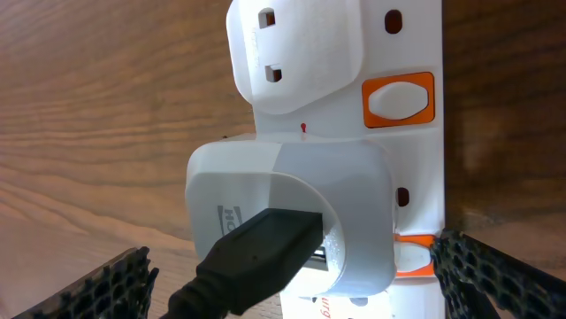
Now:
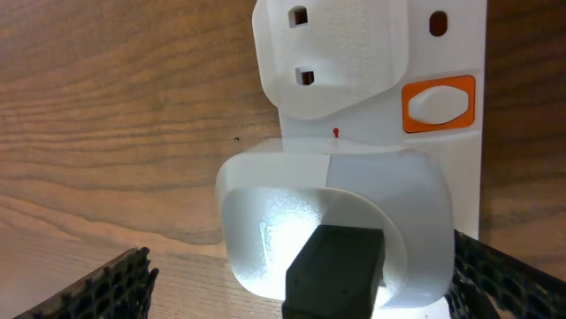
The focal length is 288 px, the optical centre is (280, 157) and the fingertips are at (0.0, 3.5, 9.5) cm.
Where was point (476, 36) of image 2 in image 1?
[431, 34]
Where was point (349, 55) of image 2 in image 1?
[311, 53]
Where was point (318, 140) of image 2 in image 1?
[288, 135]
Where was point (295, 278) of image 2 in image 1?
[218, 247]
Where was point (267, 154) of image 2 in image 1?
[230, 143]
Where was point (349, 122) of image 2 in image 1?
[315, 117]
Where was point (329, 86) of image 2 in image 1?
[294, 82]
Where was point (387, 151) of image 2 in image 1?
[339, 141]
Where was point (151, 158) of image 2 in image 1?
[150, 155]
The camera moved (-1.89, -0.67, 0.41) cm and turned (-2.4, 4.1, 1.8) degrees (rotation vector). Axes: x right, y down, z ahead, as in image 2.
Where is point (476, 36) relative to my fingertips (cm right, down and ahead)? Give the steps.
Same point in image 1: (431, 34)
Lens distortion: small
With the camera's turn undone = (431, 34) rotated by (2.4, -4.1, -1.8) degrees = (404, 20)
Parallax in x = 404 - 476 = -72 px
Pixels from centre = 404 - 280 = 124 px
Depth = (focal length · move right - pixels from centre · move ahead) / parallax = (288 · (-1.89) - 124 · 0.41) / (-72) = (-544.32 - 50.84) / (-72) = -595.16 / (-72) = 8.3 cm
Right of the camera = (x - centre x) · depth / focal length = (476 - 280) · 8.3 / 288 = 5.6 cm
Down from the camera = (y - centre y) · depth / focal length = (36 - 157) · 8.3 / 288 = -3.5 cm
From the fingertips = (right, down, depth) - fingertips = (5.6, -3.5, 8.3) - (0.0, 3.5, 9.5) = (5.6, -7.0, -1.2) cm
Between the fingers? no
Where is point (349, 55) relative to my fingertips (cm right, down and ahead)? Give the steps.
Same point in image 1: (311, 53)
Lens distortion: small
With the camera's turn undone = (311, 53) rotated by (2.4, -4.1, -1.8) degrees = (287, 39)
Parallax in x = 287 - 349 = -62 px
Pixels from centre = 287 - 280 = 7 px
Depth = (focal length · move right - pixels from centre · move ahead) / parallax = (288 · (-1.89) - 7 · 0.41) / (-62) = (-544.32 - 2.87) / (-62) = -547.19 / (-62) = 8.8 cm
Right of the camera = (x - centre x) · depth / focal length = (349 - 280) · 8.8 / 288 = 2.1 cm
Down from the camera = (y - centre y) · depth / focal length = (55 - 157) · 8.8 / 288 = -3.1 cm
From the fingertips = (right, down, depth) - fingertips = (2.1, -3.1, 8.8) - (0.0, 3.5, 9.5) = (2.1, -6.6, -0.7) cm
Between the fingers? no
